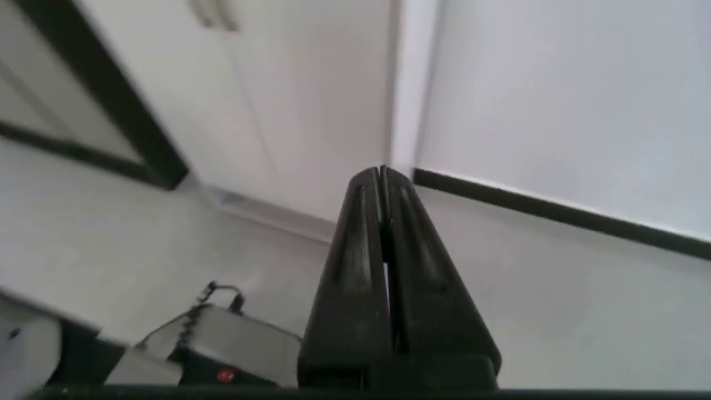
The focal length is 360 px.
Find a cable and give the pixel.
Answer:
(190, 326)

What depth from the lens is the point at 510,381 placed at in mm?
788
